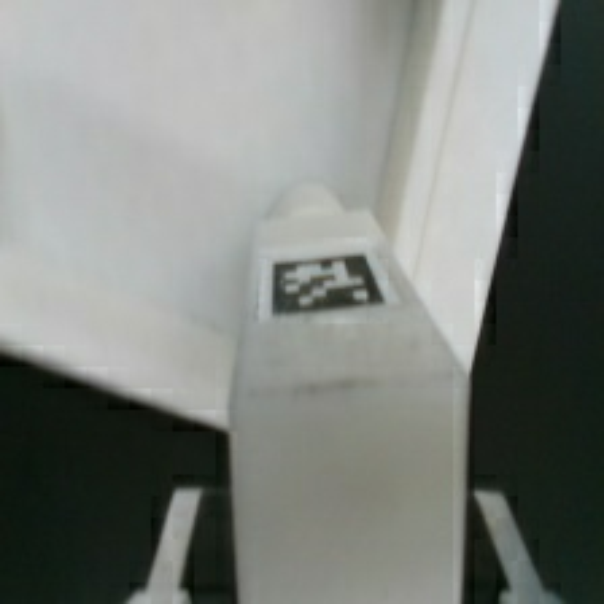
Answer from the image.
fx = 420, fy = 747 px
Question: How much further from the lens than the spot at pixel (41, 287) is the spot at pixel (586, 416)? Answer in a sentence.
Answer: That's about 2.8 centimeters.

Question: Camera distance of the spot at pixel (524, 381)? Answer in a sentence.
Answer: It's 15.5 centimeters away.

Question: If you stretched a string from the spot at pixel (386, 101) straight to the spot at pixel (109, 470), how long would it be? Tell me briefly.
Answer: Straight line: 12.1 centimeters.

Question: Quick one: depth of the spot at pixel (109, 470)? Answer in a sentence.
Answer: The depth is 15.4 centimeters.

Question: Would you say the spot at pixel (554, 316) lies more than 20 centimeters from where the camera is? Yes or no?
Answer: no

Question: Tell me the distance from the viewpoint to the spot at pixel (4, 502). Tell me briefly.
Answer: Close to 15.4 centimeters.

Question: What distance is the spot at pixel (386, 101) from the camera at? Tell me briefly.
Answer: Around 13.5 centimeters.

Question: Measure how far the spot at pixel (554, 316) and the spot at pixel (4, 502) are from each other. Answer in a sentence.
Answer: They're about 20.1 centimeters apart.

